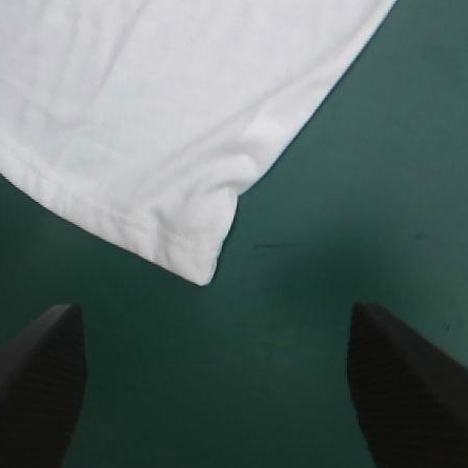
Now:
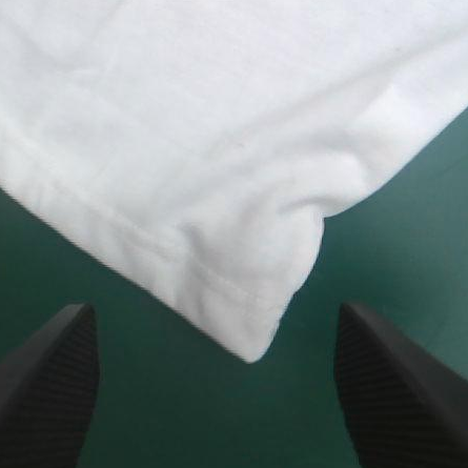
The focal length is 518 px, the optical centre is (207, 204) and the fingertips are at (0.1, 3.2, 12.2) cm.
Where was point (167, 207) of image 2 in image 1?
[141, 200]
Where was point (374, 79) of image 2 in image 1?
[254, 110]
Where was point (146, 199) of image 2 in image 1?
[128, 197]
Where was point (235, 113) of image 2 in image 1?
[175, 140]
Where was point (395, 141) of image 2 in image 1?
[269, 144]
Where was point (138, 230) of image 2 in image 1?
[125, 217]
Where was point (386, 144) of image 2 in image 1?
[264, 147]
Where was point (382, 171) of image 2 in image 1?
[265, 163]
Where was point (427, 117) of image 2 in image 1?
[285, 128]
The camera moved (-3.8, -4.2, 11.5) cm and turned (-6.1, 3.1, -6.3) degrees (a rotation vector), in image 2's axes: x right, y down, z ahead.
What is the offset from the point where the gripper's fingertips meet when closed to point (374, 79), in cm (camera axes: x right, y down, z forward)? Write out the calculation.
Same point in image 1: (254, 110)
Lens distortion: small
Without the rotation = (254, 110) rotated by (6.1, -3.1, 6.3) degrees = (240, 57)
Shift in x = 240 - 374 = -134 px
Pixels from centre = 240 - 207 = 33 px
Depth = (focal length × move right - pixels from centre × move ahead) / shift = (518 × (-3.8) - 33 × 11.5) / (-134) = (-1968.4 - 379.5) / (-134) = -2347.9 / (-134) = 17.5 cm
Right of the camera = (x - centre x) × depth / focal length = (374 - 207) × 17.5 / 518 = 5.6 cm
Down from the camera = (y - centre y) × depth / focal length = (79 - 204) × 17.5 / 518 = -4.2 cm
Offset = (right, down, depth) - fingertips = (5.6, -4.2, 17.5) - (0.1, 3.2, 12.2) = (5.5, -7.4, 5.3) cm
Between the fingers? no
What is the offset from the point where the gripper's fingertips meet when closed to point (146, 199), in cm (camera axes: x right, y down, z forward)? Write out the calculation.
Same point in image 1: (128, 197)
Lens distortion: small
Without the rotation = (128, 197) rotated by (6.1, -3.1, 6.3) degrees = (103, 131)
Shift in y = 131 - 199 = -68 px
Pixels from centre = 131 - 204 = -73 px
Depth = (focal length × move down - pixels from centre × move ahead) / shift = (518 × (-4.2) - (-73) × 11.5) / (-68) = (-2175.6 - (-839.5)) / (-68) = -1336.1 / (-68) = 19.6 cm
Right of the camera = (x - centre x) × depth / focal length = (146 - 207) × 19.6 / 518 = -2.3 cm
Down from the camera = (y - centre y) × depth / focal length = (199 - 204) × 19.6 / 518 = -0.2 cm
Offset = (right, down, depth) - fingertips = (-2.3, -0.2, 19.6) - (0.1, 3.2, 12.2) = (-2.4, -3.4, 7.4) cm
Between the fingers? no
